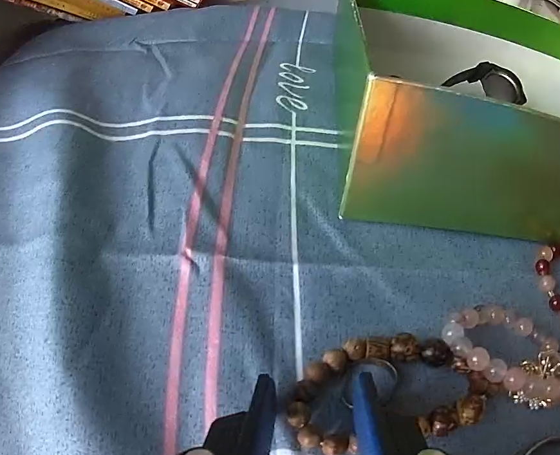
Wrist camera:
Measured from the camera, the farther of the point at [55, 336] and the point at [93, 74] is the point at [93, 74].
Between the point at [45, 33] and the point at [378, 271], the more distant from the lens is the point at [45, 33].
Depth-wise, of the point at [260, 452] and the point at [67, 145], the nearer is the point at [260, 452].
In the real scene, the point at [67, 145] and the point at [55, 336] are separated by 12.3 cm, point to point.
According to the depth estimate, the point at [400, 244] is 17.0 cm from the camera.
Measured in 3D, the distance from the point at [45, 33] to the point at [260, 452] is 46.7 cm.
